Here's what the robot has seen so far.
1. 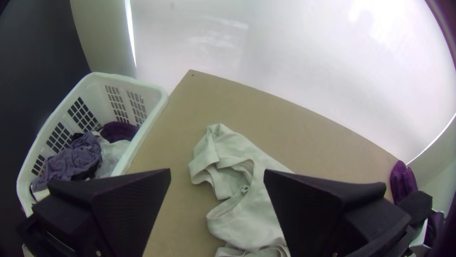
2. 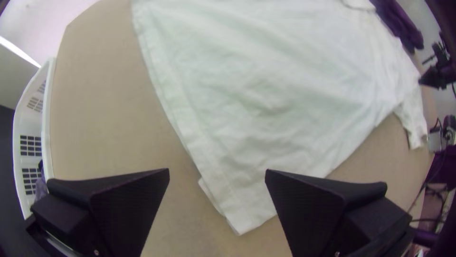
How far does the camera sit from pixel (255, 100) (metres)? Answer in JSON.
{"result_m": 0.18}
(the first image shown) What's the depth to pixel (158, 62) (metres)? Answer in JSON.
{"result_m": 0.67}
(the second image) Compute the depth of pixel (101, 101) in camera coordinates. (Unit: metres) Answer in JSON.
{"result_m": 0.19}
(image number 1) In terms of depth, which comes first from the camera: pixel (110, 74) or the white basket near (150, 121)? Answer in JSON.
{"result": "white basket near (150, 121)"}
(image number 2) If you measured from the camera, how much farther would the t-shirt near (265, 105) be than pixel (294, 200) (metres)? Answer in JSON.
{"result_m": 0.10}
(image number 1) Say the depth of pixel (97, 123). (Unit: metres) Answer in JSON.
{"result_m": 0.58}
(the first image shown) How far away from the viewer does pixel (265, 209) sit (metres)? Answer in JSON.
{"result_m": 0.28}
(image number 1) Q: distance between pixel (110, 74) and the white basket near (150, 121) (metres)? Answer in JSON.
{"result_m": 0.28}
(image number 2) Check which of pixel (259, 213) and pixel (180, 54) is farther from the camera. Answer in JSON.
{"result": "pixel (180, 54)"}
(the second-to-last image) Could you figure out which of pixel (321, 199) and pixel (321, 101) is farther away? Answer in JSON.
{"result": "pixel (321, 101)"}
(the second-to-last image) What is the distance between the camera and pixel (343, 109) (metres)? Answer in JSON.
{"result_m": 0.51}
